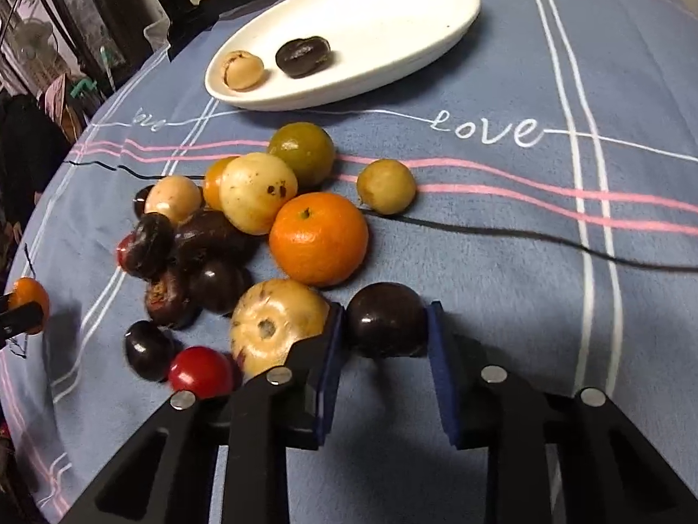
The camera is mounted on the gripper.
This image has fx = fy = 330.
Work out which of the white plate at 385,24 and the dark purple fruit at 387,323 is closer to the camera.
The dark purple fruit

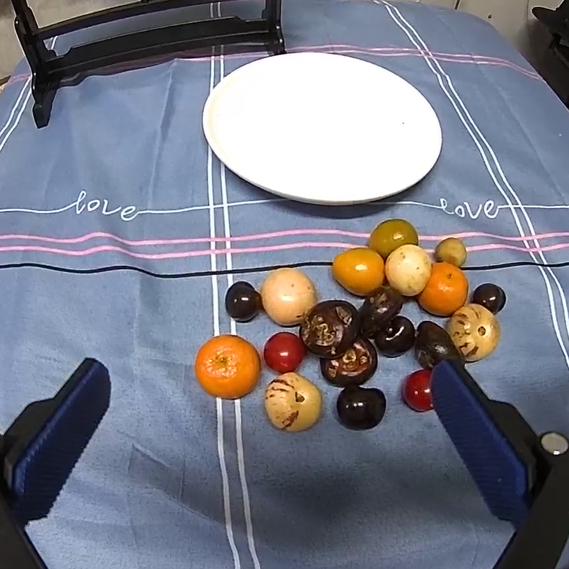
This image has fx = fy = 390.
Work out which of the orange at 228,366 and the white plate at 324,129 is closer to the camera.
The orange

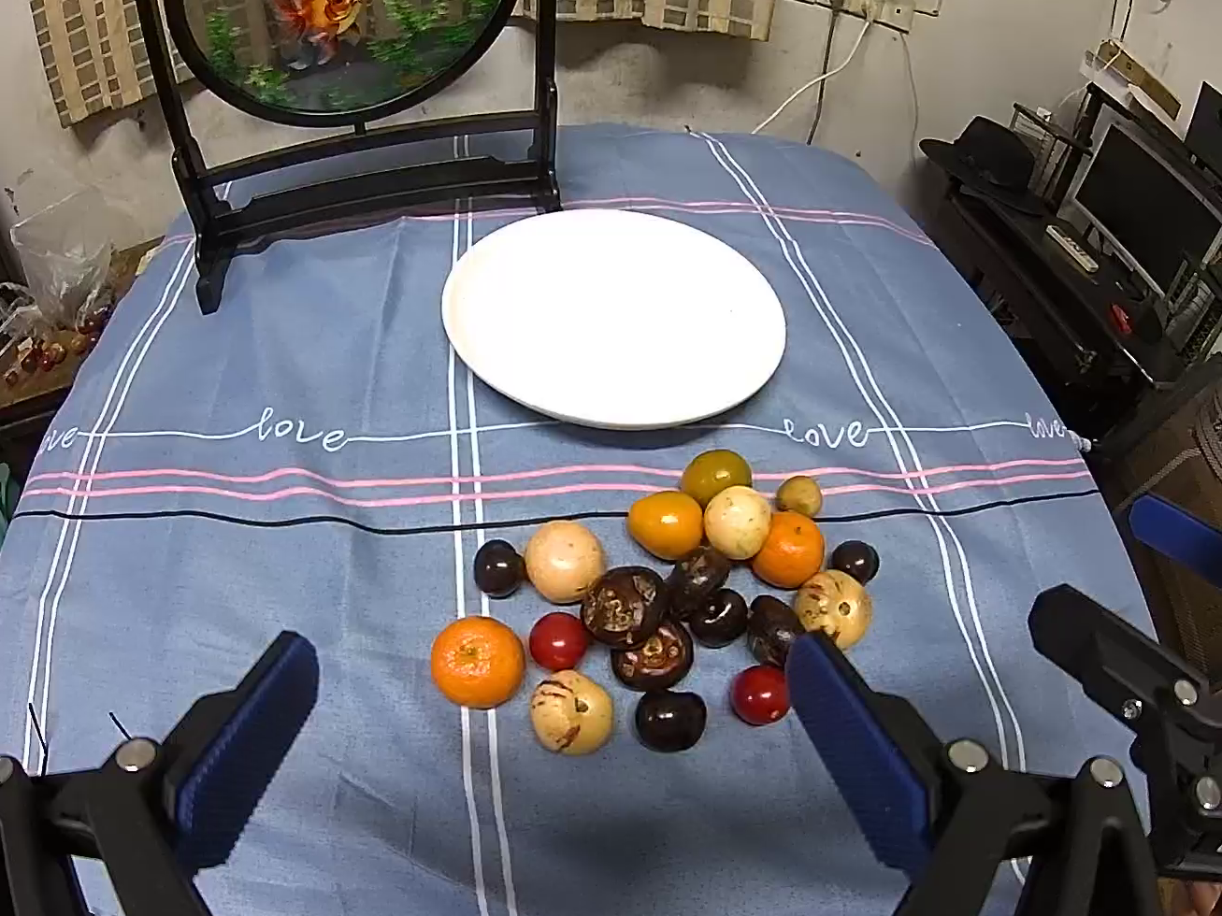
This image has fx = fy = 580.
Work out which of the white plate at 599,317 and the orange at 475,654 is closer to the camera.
The orange

